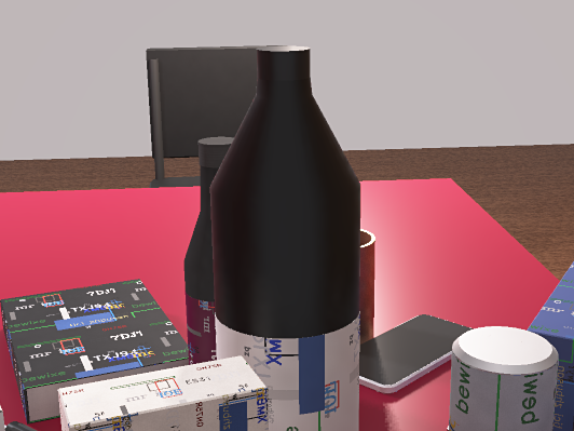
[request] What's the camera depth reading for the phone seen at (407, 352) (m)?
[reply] 0.804 meters
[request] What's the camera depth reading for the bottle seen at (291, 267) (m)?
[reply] 0.474 meters
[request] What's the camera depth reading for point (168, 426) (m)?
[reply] 0.392 meters
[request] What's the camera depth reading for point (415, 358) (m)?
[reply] 0.793 meters
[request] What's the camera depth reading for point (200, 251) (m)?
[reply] 0.645 meters
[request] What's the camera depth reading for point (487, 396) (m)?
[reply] 0.529 meters
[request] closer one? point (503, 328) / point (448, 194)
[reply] point (503, 328)
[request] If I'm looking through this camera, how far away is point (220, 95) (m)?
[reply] 2.592 meters
